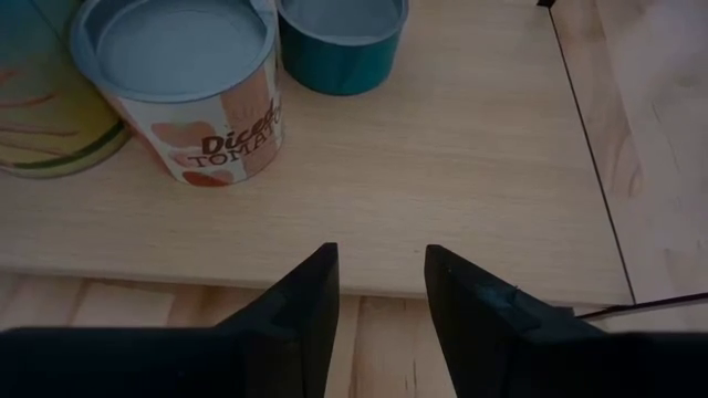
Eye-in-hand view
Query: How far off is the yellowish-green can at (45, 105) from whoever took this picture? A rough figure will do.
Result: The yellowish-green can at (45, 105) sits about 13 cm away.
Query: How far off is the teal can at (336, 40) from whoever took this picture? A rough figure will do.
Result: The teal can at (336, 40) sits about 16 cm away.
Query: How far off is the point at (495, 129) from whoever took this picture? A rough figure will do.
Result: The point at (495, 129) sits about 19 cm away.
Query: How far off is the point at (173, 281) from whoever took this picture? A rough figure will do.
Result: The point at (173, 281) sits about 14 cm away.
Query: How far off is the point at (209, 118) from whoever took this picture? A rough figure will do.
Result: The point at (209, 118) sits about 12 cm away.
Query: How far off is the point at (382, 129) from whoever took this picture? A rough figure will do.
Result: The point at (382, 129) sits about 19 cm away.
